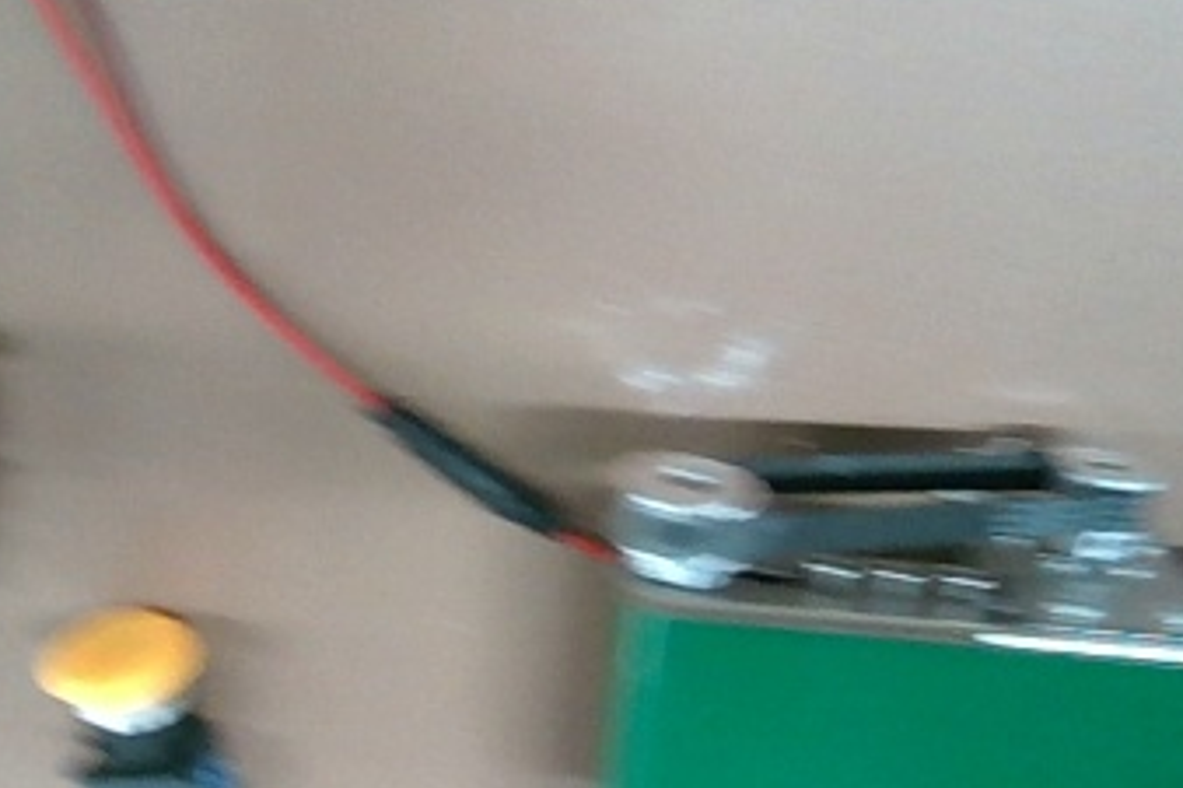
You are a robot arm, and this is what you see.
<question>Estimate how far from the lens the yellow button at (117, 663) is. Measure in centimeters.</question>
<answer>36.7 cm</answer>
<question>I'm wondering whether the yellow button at (117, 663) is less wide than 3 cm.</question>
<answer>no</answer>
